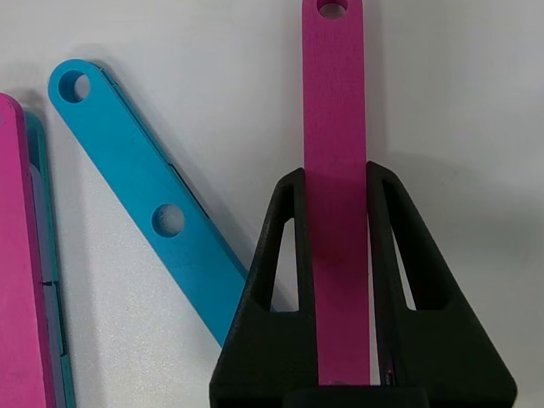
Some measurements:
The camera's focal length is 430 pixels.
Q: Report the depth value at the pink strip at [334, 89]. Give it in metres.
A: Looks like 0.121 m.
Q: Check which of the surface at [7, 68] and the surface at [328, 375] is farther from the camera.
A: The surface at [7, 68] is more distant.
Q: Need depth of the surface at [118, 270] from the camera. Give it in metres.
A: The surface at [118, 270] sits about 0.138 m away.
